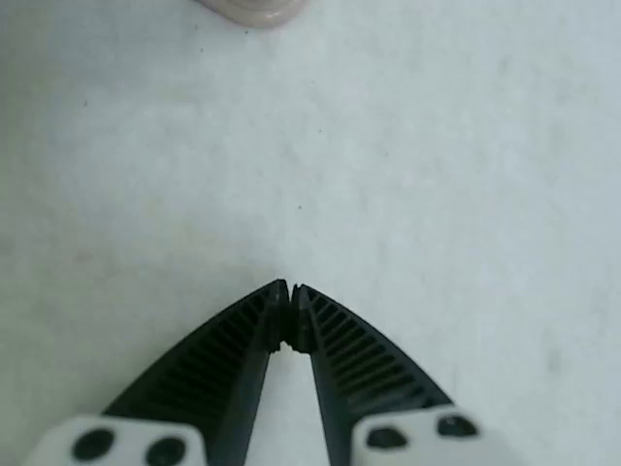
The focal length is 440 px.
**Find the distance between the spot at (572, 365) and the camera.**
7.3 inches

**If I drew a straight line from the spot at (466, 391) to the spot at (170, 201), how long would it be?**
5.3 inches

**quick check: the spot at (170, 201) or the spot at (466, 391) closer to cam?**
the spot at (170, 201)

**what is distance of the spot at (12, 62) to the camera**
5.5 inches

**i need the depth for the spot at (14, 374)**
5.2 inches

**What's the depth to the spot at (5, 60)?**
5.5 inches

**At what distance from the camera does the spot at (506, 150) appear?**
7.3 inches

